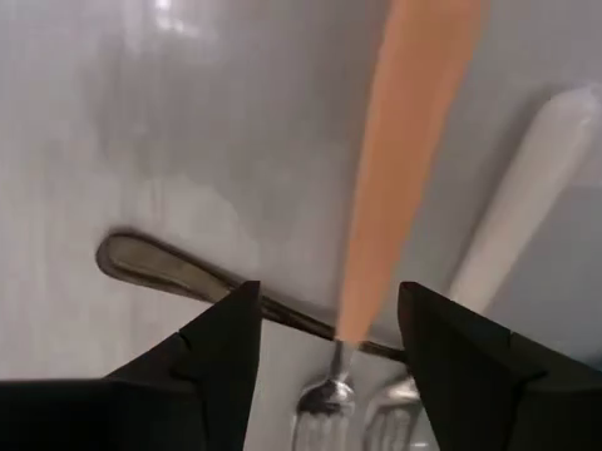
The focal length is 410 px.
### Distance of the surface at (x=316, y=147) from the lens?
11.4 centimeters

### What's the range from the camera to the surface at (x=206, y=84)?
10.3 centimeters

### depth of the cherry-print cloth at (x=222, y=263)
I'd need a view that shows the cherry-print cloth, and this one doesn't.

